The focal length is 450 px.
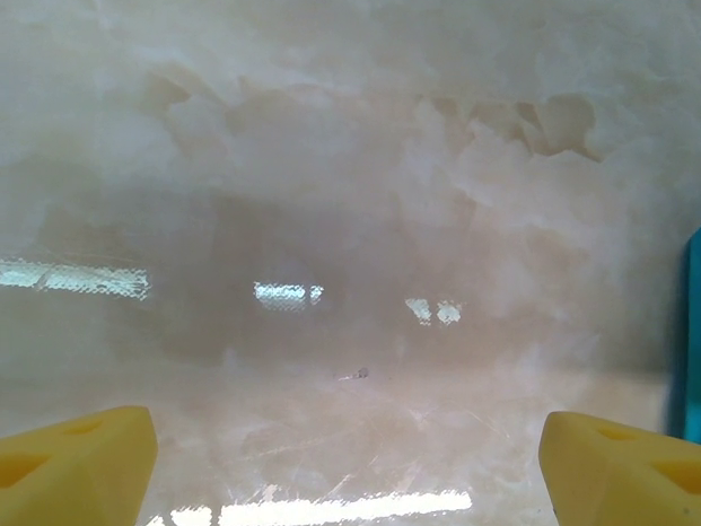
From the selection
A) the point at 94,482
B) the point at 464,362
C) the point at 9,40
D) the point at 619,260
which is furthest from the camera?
the point at 619,260

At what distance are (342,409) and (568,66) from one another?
0.539 ft

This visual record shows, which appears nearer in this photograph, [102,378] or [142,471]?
[142,471]

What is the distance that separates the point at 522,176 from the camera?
175 millimetres

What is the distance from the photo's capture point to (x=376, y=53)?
158 millimetres

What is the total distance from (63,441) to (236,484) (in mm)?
79

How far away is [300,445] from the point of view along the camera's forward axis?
5.74 inches

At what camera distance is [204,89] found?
5.53 inches

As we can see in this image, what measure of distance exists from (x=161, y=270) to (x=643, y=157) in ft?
0.663

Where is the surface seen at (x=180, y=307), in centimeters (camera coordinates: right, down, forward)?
(-5.3, 1.4, 13.6)

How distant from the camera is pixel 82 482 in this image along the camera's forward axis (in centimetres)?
6.9

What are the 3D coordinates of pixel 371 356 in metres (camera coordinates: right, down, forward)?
(0.007, 0.032, 0.154)

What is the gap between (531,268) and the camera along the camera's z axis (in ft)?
0.575

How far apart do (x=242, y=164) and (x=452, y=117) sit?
8.0cm

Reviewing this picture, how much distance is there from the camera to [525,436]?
0.564 ft

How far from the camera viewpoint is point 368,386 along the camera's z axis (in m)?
0.153

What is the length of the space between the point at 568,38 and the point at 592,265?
9.5 cm

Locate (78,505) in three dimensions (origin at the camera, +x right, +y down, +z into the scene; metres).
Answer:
(-0.043, 0.038, 0.068)

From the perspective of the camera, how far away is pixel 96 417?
0.083 metres

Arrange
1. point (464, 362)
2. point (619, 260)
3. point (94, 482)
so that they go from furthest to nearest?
point (619, 260) > point (464, 362) > point (94, 482)

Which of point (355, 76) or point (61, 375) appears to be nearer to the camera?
point (61, 375)

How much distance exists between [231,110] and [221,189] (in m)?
0.026

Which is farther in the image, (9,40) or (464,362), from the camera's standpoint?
(464,362)
